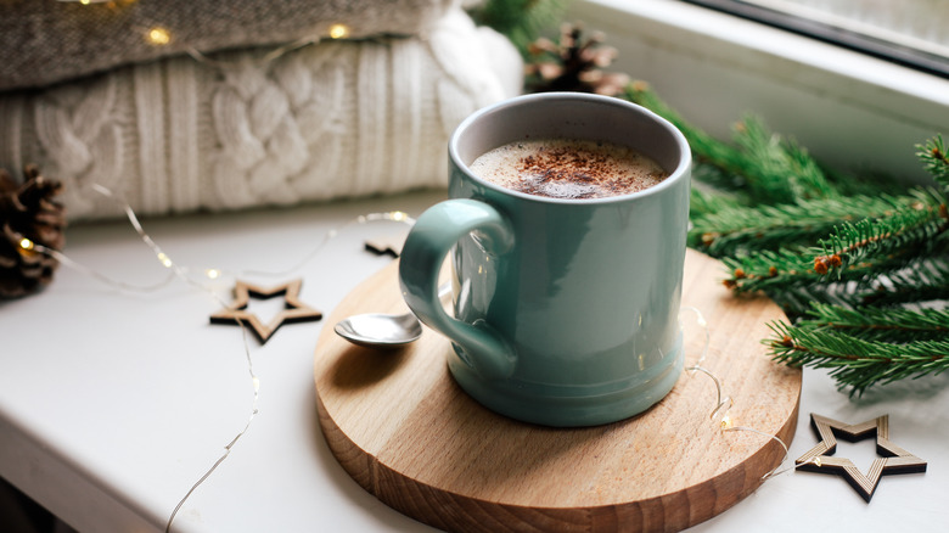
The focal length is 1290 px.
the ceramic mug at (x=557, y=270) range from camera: 0.429 m
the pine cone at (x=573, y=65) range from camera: 0.663 m
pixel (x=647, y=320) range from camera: 0.449 m
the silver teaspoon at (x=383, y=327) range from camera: 0.499 m
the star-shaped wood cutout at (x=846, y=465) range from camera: 0.457 m
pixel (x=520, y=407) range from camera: 0.457 m
